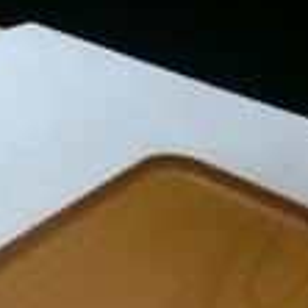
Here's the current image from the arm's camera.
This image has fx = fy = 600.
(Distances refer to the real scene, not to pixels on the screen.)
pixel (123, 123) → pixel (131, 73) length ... 12.8 cm
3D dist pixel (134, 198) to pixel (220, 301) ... 10.1 cm
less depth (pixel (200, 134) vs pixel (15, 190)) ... pixel (15, 190)
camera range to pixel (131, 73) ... 65.4 cm
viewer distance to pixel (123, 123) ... 54.2 cm
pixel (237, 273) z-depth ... 37.5 cm
